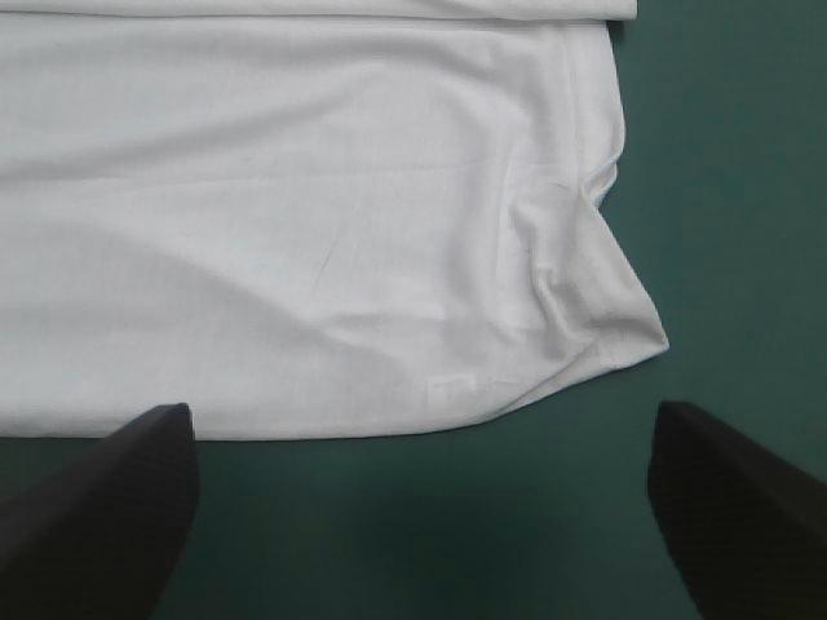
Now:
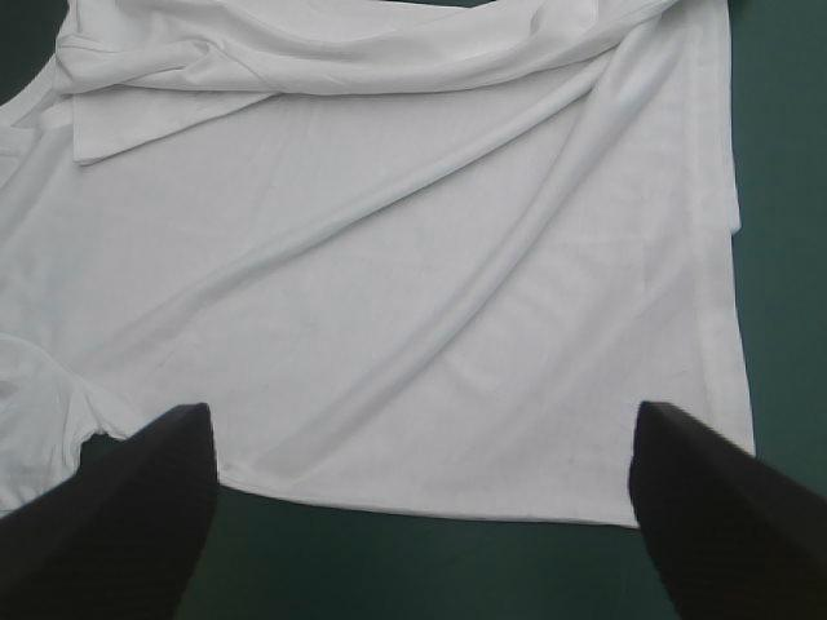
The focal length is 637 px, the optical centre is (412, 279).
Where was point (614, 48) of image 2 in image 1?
out of view
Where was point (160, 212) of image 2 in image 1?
out of view
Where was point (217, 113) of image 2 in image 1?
out of view
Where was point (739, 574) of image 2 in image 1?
on the gripper
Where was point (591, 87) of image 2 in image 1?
out of view
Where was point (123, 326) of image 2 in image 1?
out of view
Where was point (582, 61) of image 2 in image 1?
out of view
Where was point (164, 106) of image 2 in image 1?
out of view
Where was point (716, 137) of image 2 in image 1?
out of view
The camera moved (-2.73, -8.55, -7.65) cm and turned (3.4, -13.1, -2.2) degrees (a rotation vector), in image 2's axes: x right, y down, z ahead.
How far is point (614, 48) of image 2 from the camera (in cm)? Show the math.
Same point in image 1: out of view, so can't triangulate
Depth ≈ 42.5 cm
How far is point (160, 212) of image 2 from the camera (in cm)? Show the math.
Same point in image 1: out of view, so can't triangulate
Depth ≈ 48.2 cm
